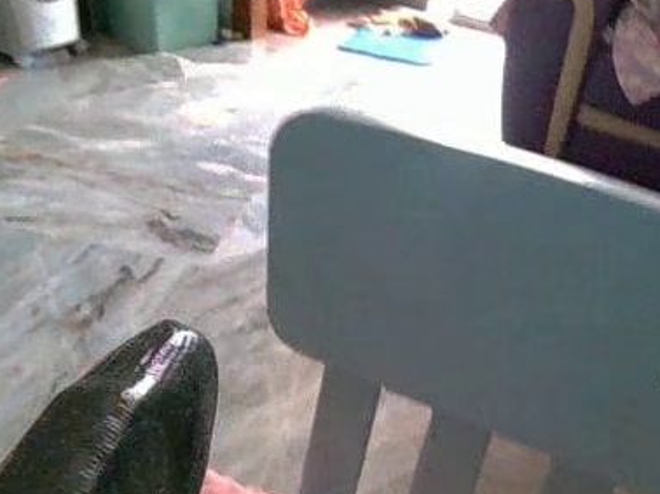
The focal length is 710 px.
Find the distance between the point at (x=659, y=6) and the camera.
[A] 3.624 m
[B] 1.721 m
[B]
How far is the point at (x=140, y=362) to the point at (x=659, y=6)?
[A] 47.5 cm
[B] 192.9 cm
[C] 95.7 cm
[B]
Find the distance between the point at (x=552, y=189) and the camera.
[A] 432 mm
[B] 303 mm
[A]
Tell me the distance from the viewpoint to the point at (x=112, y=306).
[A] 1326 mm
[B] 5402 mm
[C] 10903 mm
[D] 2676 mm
[A]
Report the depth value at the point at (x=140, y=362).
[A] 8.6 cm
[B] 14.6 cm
[A]
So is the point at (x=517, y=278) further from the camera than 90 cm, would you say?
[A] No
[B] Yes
[A]
